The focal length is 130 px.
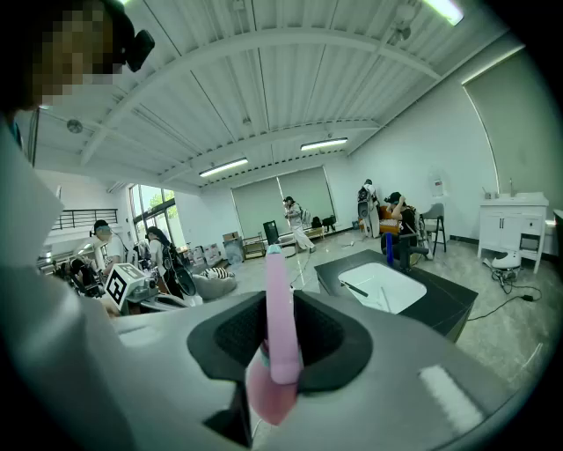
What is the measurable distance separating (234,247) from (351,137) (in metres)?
5.109

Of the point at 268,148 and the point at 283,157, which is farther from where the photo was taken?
the point at 283,157

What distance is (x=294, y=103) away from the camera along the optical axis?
177.1 cm

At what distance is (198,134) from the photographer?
186.0 centimetres

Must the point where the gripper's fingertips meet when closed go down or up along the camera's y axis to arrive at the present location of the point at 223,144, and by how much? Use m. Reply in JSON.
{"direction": "up", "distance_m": 1.775}

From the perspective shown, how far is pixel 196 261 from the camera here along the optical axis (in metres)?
3.964

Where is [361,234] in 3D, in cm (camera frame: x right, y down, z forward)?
(248.0, 29.8, 378.5)

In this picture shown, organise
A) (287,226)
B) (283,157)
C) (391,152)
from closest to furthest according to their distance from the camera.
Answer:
1. (391,152)
2. (283,157)
3. (287,226)

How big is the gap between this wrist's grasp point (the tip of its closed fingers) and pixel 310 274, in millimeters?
2511

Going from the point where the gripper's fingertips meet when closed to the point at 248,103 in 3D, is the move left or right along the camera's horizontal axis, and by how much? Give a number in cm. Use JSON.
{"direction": "left", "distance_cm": 49.2}

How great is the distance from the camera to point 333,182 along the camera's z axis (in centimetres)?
461.4

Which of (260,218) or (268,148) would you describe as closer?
(268,148)

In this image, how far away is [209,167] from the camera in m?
3.271

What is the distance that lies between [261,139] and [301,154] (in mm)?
2041

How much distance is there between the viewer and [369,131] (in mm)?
2814

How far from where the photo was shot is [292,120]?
7.314ft

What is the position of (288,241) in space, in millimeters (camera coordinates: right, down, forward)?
(226, 503, 3995)

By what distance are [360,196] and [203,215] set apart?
17.261ft

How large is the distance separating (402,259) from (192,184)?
522.0 centimetres

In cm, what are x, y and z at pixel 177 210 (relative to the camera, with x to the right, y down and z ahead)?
(-421.5, -61.2, 457.1)

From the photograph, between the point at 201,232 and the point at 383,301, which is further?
the point at 201,232

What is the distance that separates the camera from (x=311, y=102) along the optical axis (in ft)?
5.896

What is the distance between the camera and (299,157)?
4366mm

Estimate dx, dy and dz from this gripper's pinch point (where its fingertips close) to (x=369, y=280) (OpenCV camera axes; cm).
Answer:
(48.5, 24.9, 51.5)

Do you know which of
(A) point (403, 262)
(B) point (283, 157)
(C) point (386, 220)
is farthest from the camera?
(B) point (283, 157)

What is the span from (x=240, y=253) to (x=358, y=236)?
377.9 cm

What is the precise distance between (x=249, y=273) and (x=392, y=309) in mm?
3198
